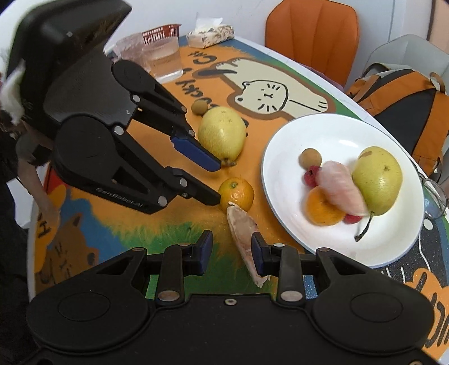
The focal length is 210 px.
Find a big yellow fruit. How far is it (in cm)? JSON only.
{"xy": [222, 131], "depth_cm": 23.9}
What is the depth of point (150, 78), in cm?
16.9
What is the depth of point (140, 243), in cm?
22.5
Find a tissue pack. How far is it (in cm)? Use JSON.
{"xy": [206, 37], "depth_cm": 54.3}
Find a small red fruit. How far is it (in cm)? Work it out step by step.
Location: (311, 174)
Edge pixels: (309, 186), (313, 165)
Size in the image = sqrt((313 - 309)^2 + (186 - 165)^2) = 21 px
True size: about 2.4 cm
Distance = focal length * true size / size in the image = 210 * 2.4 / 21 = 24.0 cm
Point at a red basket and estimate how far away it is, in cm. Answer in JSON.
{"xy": [167, 31], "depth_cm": 61.8}
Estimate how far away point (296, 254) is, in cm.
9.0
